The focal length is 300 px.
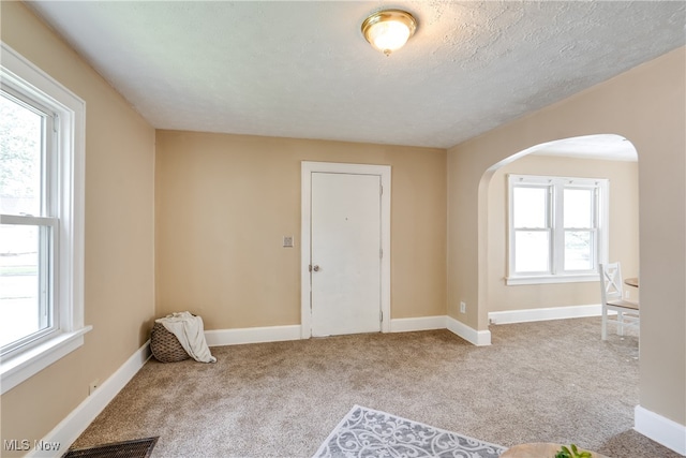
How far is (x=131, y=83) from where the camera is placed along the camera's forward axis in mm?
2213

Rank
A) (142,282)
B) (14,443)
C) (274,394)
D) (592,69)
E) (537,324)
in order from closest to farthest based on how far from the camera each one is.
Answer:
(14,443)
(592,69)
(274,394)
(142,282)
(537,324)

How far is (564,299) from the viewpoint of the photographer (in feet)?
14.5

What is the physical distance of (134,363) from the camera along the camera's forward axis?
8.87 feet

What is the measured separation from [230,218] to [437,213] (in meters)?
2.64

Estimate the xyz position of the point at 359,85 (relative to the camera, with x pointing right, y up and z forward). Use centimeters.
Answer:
(12, 106, 222)

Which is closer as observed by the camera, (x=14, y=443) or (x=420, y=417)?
(x=14, y=443)

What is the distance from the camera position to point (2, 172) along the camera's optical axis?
1485mm

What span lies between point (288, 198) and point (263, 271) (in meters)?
0.91

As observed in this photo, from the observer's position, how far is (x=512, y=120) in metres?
2.93

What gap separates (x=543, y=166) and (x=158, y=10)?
4805mm

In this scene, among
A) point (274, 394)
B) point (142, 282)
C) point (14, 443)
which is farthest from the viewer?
point (142, 282)

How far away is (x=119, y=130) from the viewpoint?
244cm

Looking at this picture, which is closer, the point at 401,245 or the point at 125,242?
the point at 125,242

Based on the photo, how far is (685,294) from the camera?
5.72ft

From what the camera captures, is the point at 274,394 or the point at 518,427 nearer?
the point at 518,427

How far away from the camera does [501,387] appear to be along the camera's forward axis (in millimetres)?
2508

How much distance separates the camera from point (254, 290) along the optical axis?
3.52 meters

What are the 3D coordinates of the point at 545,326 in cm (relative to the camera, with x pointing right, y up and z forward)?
(272, -131, 405)

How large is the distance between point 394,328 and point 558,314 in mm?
2524

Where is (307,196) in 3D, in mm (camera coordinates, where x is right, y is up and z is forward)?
(-433, 388, 3631)

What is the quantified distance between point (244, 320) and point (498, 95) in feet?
11.1

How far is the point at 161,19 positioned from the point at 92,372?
2.26 meters
